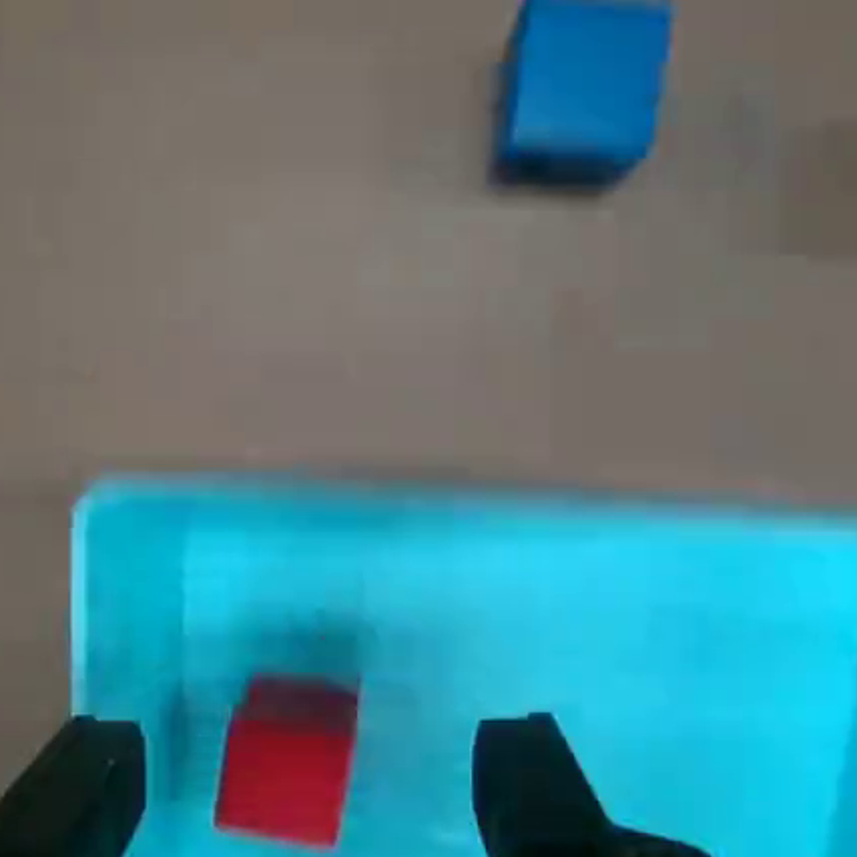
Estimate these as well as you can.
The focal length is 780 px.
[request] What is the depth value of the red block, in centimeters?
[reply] 29.2 cm.
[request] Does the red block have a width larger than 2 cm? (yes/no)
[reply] Yes.
